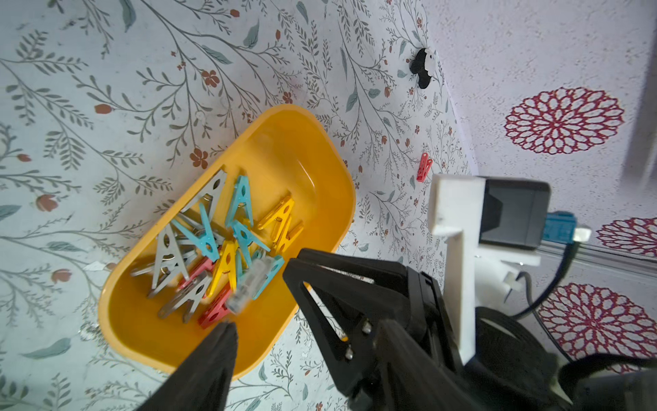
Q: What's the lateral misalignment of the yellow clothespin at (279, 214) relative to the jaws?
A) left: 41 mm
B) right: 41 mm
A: A
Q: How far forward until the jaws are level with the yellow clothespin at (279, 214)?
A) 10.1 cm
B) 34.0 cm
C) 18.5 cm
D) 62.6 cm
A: C
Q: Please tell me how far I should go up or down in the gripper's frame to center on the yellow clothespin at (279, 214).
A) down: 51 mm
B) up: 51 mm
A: A
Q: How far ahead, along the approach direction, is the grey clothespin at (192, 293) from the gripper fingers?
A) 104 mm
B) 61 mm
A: A
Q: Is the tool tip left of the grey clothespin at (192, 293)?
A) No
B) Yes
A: A
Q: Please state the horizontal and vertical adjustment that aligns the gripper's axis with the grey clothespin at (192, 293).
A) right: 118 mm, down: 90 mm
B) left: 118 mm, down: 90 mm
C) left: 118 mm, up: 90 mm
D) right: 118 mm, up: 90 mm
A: B
